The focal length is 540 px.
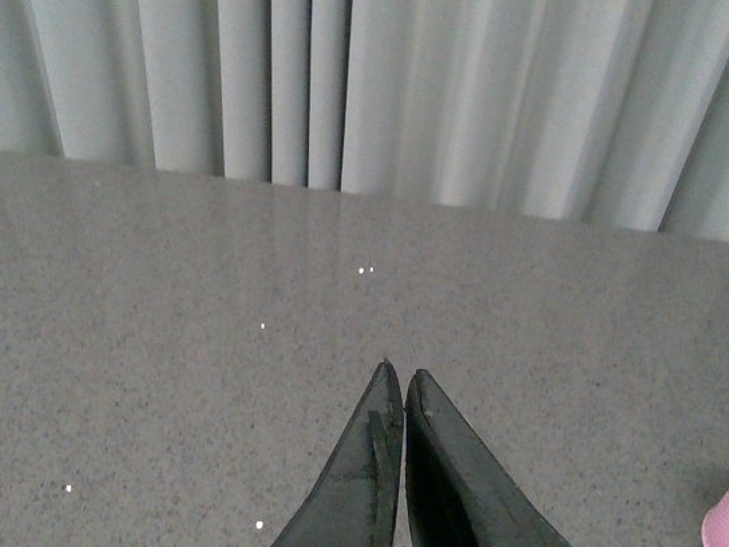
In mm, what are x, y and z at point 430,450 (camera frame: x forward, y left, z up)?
(77, -9, -25)

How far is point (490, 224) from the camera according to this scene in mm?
679

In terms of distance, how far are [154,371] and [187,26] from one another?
44.7 centimetres

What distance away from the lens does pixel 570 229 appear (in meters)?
0.678

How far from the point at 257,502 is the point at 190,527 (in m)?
0.042

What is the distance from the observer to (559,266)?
0.600m

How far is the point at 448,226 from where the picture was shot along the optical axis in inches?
26.18

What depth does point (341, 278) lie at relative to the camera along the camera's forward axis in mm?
551

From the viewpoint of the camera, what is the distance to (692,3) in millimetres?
574

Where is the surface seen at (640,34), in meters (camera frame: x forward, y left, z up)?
(0.595, -0.309, 0.269)

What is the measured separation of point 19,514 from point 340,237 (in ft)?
1.319

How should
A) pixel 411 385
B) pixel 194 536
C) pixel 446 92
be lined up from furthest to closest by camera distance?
pixel 446 92
pixel 194 536
pixel 411 385

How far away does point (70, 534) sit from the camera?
311 mm

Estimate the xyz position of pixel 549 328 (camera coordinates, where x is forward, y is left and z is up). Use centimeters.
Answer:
(50.4, -17.3, -5.1)

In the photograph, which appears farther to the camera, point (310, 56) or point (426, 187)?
point (426, 187)

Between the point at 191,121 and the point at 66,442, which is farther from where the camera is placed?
the point at 191,121

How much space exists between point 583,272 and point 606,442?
9.52 inches

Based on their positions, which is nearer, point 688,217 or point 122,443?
point 122,443

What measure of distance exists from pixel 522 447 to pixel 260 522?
7.42 inches

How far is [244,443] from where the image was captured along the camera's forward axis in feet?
1.221

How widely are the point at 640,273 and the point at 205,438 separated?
0.490 meters

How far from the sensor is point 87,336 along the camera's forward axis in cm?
45.5

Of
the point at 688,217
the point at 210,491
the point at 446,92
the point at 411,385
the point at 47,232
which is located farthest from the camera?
the point at 688,217
